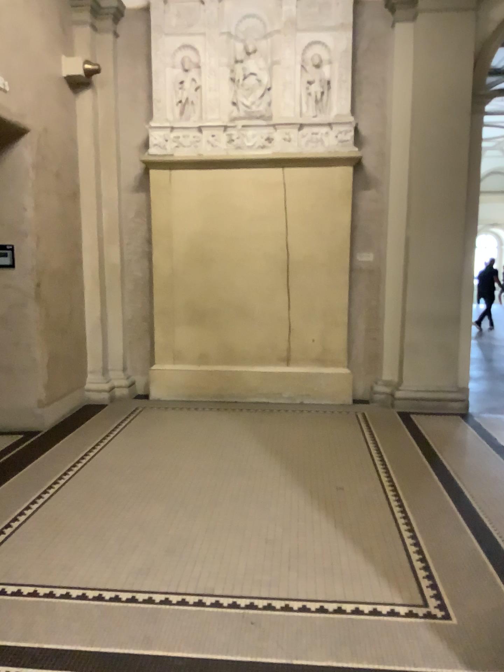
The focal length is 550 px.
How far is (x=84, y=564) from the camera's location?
9.35ft

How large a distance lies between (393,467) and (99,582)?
232 cm

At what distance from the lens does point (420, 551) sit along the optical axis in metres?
2.96

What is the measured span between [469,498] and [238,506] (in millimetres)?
1518

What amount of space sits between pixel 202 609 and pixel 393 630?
0.85 m

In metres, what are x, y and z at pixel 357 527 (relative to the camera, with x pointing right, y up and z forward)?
(0.62, -1.17, 3.23)

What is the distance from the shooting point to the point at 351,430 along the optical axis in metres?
5.00

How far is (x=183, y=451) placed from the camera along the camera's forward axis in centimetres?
451

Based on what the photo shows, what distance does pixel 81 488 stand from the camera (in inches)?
149

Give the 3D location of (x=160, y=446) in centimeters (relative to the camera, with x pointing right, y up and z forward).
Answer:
(-76, -98, 462)

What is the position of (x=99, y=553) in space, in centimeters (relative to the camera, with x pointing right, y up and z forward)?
(-81, -120, 295)

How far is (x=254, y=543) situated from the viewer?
10.1 ft

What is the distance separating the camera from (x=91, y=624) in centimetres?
239

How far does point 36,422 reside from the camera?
497cm

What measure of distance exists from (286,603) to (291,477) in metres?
1.46

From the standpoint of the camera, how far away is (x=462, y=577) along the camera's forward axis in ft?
8.98
